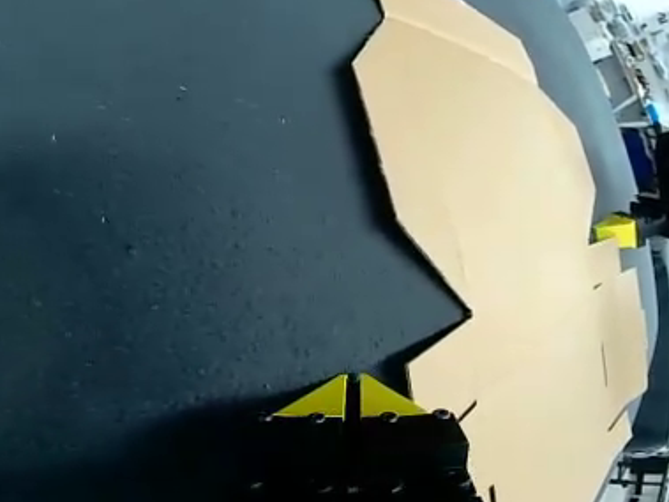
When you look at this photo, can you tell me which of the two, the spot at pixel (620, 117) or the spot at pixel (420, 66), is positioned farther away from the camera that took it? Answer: The spot at pixel (620, 117) is the more distant one.
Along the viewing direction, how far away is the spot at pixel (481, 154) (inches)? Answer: 6.5 in or so.
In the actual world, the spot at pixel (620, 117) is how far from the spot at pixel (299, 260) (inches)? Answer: Looks like 176.0 in.
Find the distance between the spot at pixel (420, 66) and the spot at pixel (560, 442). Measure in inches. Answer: Roughly 9.0 in.
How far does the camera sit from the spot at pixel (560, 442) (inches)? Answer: I'd say 7.0 in.
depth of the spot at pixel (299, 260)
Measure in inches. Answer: 4.0 in.
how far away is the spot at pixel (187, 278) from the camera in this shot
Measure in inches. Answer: It's about 3.3 in away.
